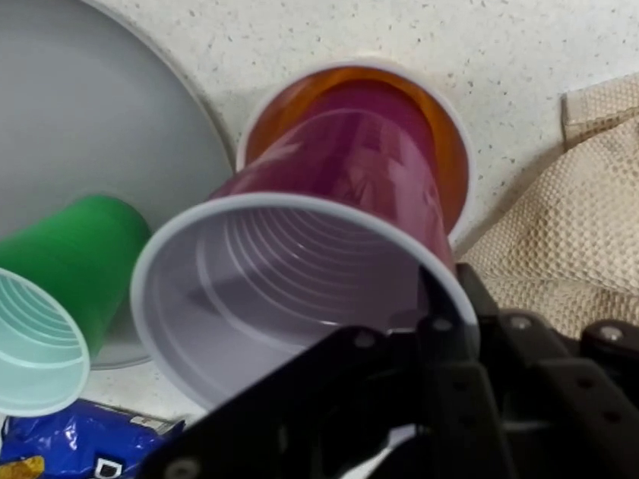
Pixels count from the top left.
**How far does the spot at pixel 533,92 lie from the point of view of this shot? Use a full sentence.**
The estimated depth of the spot at pixel 533,92 from the camera is 29.8 cm.

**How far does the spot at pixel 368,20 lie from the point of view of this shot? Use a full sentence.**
The estimated depth of the spot at pixel 368,20 from the camera is 29.5 cm.

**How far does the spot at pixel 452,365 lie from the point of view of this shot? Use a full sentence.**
The estimated depth of the spot at pixel 452,365 from the camera is 10.4 cm.

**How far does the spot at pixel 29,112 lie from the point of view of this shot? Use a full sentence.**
The estimated depth of the spot at pixel 29,112 from the camera is 34.0 cm.

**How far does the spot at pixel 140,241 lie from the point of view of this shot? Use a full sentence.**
The estimated depth of the spot at pixel 140,241 from the camera is 35.6 cm.

